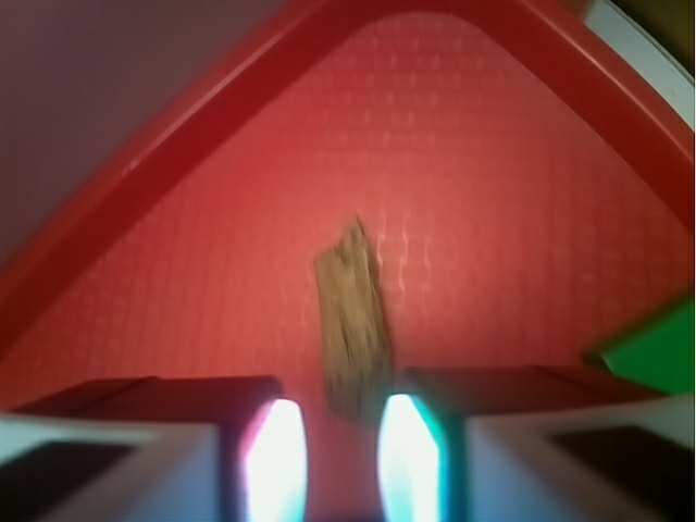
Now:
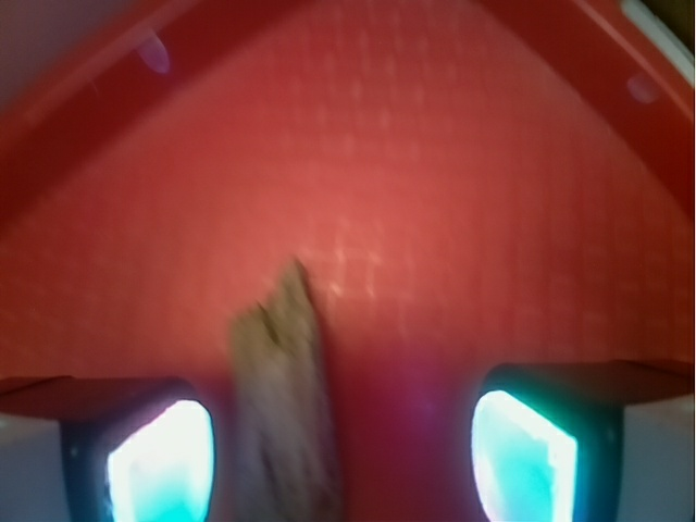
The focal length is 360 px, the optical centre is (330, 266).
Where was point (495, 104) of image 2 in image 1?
[489, 102]
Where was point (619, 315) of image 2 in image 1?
[579, 246]
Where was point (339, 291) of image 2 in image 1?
[384, 236]
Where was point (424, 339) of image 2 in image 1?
[441, 265]
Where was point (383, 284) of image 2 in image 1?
[413, 230]
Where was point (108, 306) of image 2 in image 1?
[230, 253]
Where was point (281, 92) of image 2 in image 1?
[337, 103]
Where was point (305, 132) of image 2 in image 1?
[355, 130]
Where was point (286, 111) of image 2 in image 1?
[342, 116]
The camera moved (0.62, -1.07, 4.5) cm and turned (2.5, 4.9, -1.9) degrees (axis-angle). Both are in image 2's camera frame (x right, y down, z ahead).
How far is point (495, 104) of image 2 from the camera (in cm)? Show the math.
Match in image 1: (489, 102)
Lens distortion: small
Corrected for the turn = (489, 102) rotated by (-2.5, -4.9, 1.9) degrees = (456, 130)
Disparity in x = 456 − 495 = -39 px
Pixels from centre = 456 − 330 = 126 px
Depth = (focal length × move right − pixels from centre × move ahead) ÷ disparity = (360 × 0.62 − 126 × 4.5) ÷ (-39) = (223.2 − 567) ÷ (-39) = -343.8 ÷ (-39) = 8.8 cm
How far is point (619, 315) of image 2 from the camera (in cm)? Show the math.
Match in image 1: (579, 246)
Lens distortion: too large to triangulate
Depth ≈ 8.1 cm
